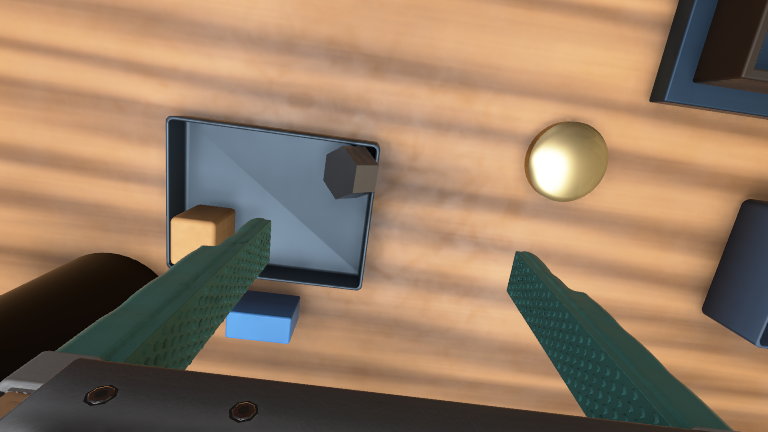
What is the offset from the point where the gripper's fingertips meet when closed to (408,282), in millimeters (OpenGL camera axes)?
(20, -43, -168)

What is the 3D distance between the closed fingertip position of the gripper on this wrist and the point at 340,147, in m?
0.13

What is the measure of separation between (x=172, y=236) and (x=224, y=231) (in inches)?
1.52

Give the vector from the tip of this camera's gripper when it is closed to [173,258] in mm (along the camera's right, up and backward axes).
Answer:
(-171, -12, -100)

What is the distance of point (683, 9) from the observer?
1.013ft

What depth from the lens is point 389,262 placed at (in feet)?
1.21

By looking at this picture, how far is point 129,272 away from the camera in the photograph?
345 mm

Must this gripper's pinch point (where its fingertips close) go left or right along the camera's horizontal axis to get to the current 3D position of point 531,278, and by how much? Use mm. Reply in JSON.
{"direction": "right", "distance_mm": 65}

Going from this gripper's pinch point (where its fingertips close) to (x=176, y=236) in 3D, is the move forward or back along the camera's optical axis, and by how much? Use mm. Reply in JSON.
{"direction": "forward", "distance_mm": 96}

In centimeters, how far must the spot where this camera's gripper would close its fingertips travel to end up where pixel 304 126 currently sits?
17.8

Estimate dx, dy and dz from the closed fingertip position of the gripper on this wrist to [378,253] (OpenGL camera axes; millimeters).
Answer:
(-9, -14, -160)

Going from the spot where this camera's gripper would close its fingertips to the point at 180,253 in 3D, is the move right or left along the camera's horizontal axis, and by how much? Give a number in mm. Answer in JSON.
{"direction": "left", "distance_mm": 165}

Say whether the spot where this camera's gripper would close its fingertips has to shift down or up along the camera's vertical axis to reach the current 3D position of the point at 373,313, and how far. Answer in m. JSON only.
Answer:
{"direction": "down", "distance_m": 0.075}

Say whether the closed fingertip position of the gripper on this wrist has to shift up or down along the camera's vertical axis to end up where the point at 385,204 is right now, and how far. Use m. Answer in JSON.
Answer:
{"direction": "up", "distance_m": 0.032}

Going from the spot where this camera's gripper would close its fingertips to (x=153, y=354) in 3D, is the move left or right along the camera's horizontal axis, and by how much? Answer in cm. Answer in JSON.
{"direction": "left", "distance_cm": 6.5}

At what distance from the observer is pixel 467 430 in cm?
6.8

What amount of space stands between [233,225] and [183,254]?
0.167 ft

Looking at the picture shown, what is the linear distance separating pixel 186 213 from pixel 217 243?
0.116 feet

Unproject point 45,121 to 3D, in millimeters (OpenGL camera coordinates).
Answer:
(-288, 81, -330)

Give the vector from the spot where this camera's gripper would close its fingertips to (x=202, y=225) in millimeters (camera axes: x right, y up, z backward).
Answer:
(-145, 14, -94)
